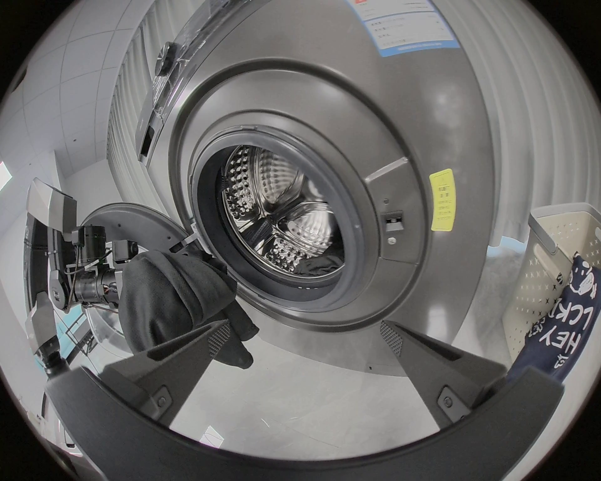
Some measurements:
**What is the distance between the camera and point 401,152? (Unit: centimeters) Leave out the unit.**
10.7

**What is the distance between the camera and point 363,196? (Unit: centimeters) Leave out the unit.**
14.6

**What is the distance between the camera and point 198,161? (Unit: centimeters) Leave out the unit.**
20.7

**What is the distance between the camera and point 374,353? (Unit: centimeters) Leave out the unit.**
27.7

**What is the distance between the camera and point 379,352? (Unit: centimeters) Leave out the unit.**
27.0

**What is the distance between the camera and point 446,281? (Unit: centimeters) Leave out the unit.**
13.9

